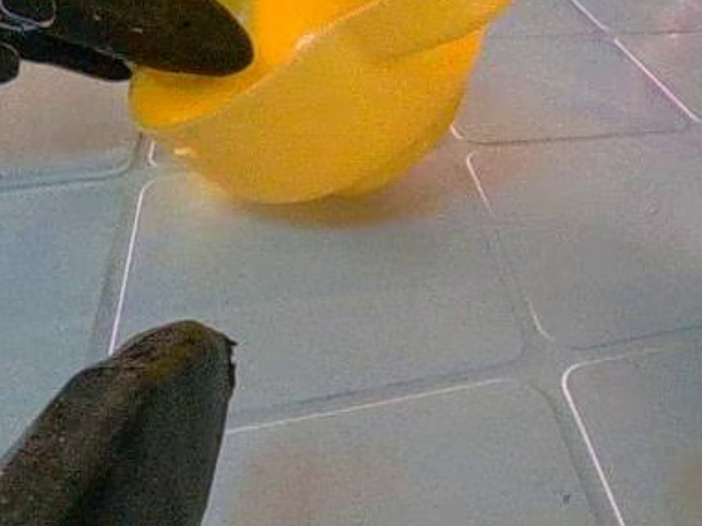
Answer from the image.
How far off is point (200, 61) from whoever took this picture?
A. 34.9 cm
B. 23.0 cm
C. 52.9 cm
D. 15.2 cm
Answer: B. 23.0 cm
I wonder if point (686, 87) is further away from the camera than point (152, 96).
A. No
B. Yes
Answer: B. Yes
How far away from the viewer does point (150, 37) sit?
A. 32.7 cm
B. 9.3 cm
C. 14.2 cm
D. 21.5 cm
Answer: D. 21.5 cm
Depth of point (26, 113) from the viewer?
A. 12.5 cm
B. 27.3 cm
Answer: B. 27.3 cm
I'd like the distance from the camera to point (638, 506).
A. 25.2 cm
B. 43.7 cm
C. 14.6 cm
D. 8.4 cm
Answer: C. 14.6 cm
